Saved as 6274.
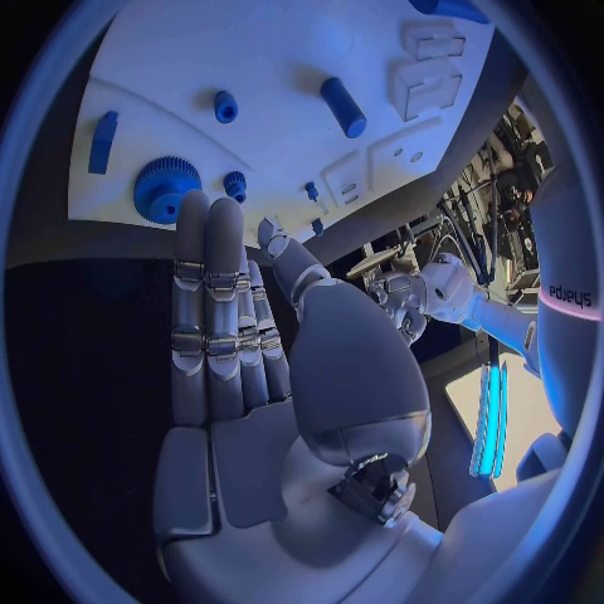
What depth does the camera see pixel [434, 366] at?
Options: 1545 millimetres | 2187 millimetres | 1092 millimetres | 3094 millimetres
2187 millimetres
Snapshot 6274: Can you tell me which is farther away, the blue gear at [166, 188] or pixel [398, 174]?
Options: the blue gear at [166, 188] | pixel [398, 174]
pixel [398, 174]
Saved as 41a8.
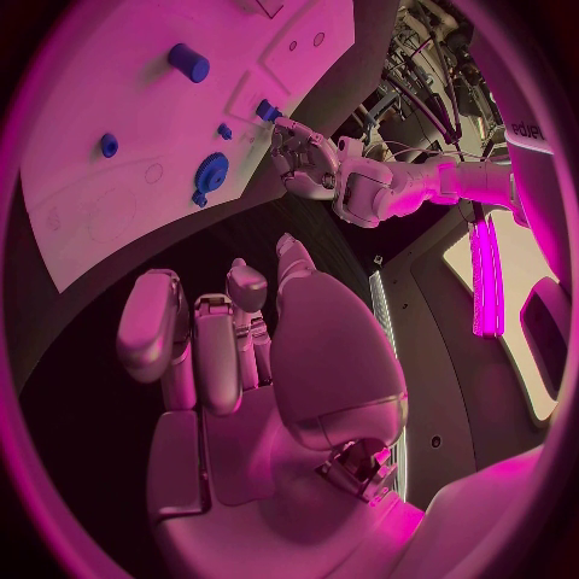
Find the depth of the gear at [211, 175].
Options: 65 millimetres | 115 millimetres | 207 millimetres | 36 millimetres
207 millimetres
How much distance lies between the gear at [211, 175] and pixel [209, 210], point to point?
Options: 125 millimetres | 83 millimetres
125 millimetres
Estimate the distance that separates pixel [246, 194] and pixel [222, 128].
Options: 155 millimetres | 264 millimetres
264 millimetres
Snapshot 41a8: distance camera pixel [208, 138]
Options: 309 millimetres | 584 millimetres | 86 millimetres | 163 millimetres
163 millimetres
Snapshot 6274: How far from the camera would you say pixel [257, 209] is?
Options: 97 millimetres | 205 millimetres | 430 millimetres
205 millimetres
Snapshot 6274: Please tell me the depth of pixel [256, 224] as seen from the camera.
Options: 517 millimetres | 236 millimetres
236 millimetres
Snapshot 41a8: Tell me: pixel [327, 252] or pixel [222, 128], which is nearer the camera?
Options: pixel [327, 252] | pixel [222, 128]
pixel [222, 128]
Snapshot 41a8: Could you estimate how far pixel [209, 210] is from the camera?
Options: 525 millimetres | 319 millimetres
319 millimetres
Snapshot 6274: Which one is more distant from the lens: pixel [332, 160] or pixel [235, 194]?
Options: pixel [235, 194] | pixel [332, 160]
pixel [332, 160]
